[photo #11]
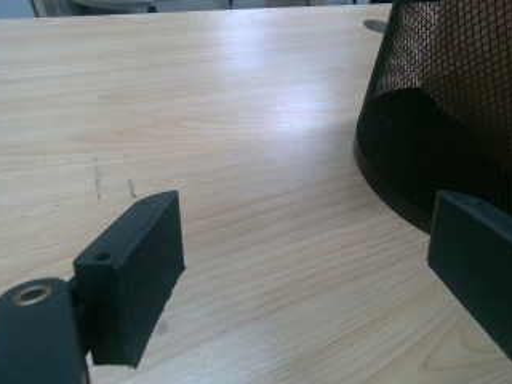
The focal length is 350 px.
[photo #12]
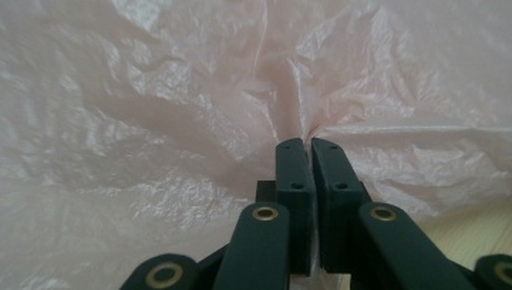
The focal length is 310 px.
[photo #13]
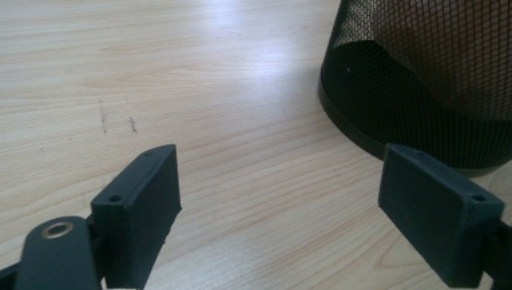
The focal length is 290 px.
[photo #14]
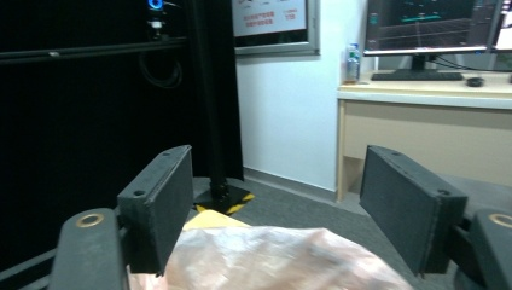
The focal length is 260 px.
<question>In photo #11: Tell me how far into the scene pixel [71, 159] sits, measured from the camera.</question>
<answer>Pixel [71, 159] sits 10.0 inches from the camera.</answer>
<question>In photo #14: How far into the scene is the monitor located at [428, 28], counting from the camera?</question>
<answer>Along the camera's viewing axis, the monitor located at [428, 28] is 56.3 inches out.</answer>
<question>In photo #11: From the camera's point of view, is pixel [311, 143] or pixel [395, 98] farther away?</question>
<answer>Of pixel [395, 98] and pixel [311, 143], the one sitting further away is pixel [311, 143].</answer>
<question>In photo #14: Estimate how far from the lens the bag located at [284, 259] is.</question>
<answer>The range from the camera to the bag located at [284, 259] is 7.8 inches.</answer>
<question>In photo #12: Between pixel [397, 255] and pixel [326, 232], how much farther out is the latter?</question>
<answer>With pixel [397, 255] set to zero depth, pixel [326, 232] sits at 0.9 inches.</answer>
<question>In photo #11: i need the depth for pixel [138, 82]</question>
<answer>Looking through the camera, pixel [138, 82] is about 13.0 inches away.</answer>
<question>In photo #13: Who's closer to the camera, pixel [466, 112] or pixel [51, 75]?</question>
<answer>The nearer to the camera, of pixel [466, 112] and pixel [51, 75], is pixel [466, 112].</answer>
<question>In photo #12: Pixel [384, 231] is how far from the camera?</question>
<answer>The camera is separated from pixel [384, 231] by 2.5 inches.</answer>
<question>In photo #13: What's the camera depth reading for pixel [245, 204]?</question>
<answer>The depth of pixel [245, 204] is 7.8 inches.</answer>
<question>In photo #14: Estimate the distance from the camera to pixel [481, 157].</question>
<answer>The estimated depth of pixel [481, 157] from the camera is 46.0 inches.</answer>
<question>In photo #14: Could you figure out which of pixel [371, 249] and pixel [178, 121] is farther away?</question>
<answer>As for pixel [371, 249] and pixel [178, 121], the farther away is pixel [178, 121].</answer>
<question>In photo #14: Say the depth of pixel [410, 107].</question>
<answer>Looking through the camera, pixel [410, 107] is about 49.7 inches away.</answer>
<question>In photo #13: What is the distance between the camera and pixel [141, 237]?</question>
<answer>The image puts pixel [141, 237] at a depth of 2.8 inches.</answer>
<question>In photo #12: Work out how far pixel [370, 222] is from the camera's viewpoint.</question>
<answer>Relative to the camera, pixel [370, 222] sits at a depth of 2.7 inches.</answer>
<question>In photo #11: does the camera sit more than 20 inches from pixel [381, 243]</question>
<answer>no</answer>
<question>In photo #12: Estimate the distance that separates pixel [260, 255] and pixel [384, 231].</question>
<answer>Between pixel [260, 255] and pixel [384, 231], the distance is 1.1 inches.</answer>
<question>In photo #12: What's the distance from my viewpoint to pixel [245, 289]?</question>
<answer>The depth of pixel [245, 289] is 2.0 inches.</answer>
